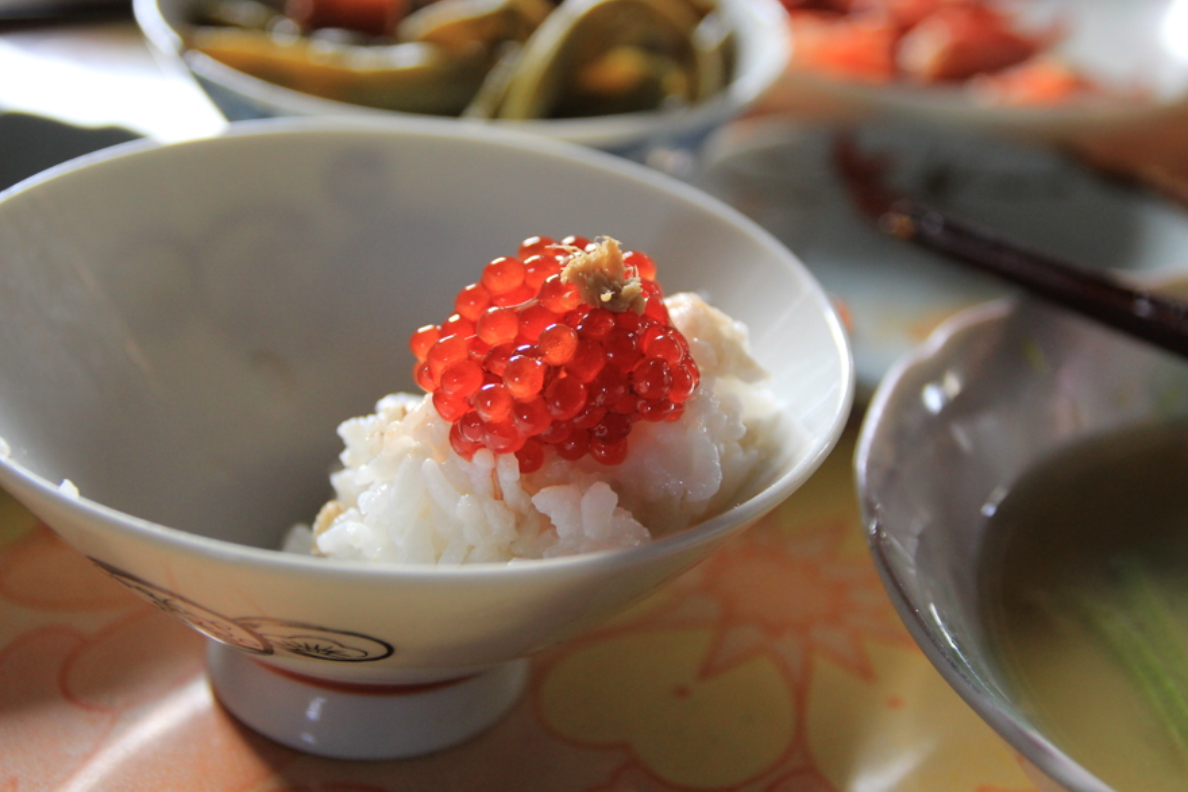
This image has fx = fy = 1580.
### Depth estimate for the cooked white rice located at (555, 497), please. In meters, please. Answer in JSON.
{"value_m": 0.180}

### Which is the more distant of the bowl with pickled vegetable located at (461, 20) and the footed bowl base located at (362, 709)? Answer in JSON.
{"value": "bowl with pickled vegetable"}

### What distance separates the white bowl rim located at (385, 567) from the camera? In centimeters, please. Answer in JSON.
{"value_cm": 16.2}

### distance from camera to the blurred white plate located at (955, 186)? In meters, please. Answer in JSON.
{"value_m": 0.342}

